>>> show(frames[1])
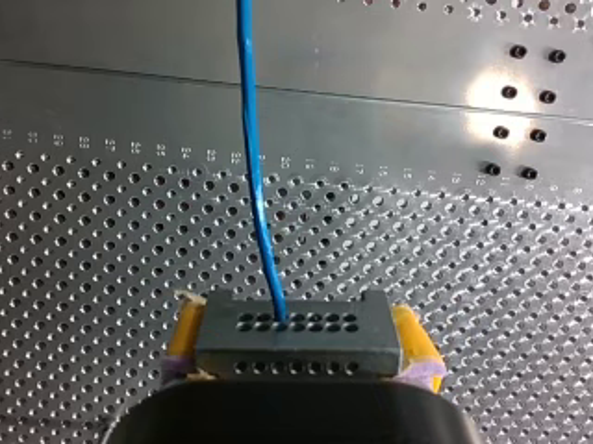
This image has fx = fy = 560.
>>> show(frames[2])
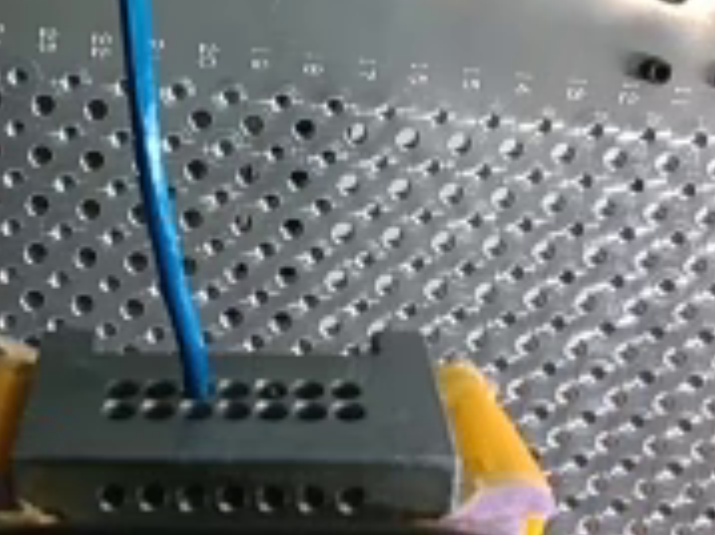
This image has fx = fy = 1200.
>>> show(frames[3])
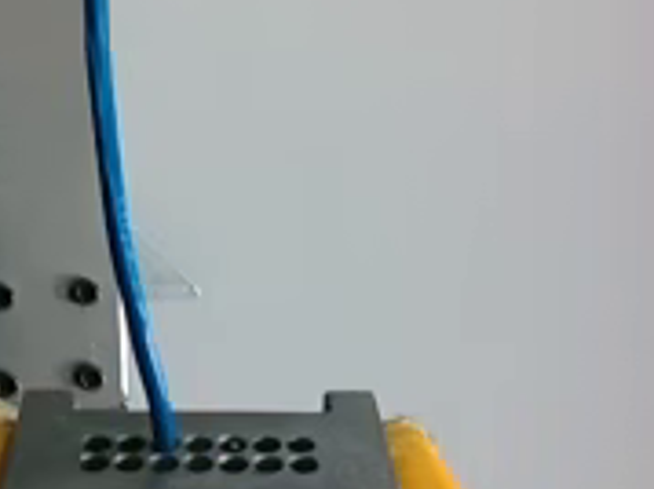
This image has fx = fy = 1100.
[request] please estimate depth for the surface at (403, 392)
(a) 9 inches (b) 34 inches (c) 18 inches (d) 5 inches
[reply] (c)
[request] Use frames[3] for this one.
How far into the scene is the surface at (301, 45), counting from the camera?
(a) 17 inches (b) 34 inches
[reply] (a)
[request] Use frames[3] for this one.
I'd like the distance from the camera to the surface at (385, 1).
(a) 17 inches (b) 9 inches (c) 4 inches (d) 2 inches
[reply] (a)
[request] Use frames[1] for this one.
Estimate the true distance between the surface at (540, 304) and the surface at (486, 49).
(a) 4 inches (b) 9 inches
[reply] (b)
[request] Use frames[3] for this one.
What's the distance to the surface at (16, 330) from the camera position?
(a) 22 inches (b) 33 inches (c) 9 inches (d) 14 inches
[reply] (d)
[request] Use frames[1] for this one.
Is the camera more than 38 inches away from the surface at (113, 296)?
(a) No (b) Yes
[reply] (a)
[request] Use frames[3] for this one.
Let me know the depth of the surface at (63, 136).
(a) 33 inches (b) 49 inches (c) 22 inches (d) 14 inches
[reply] (d)
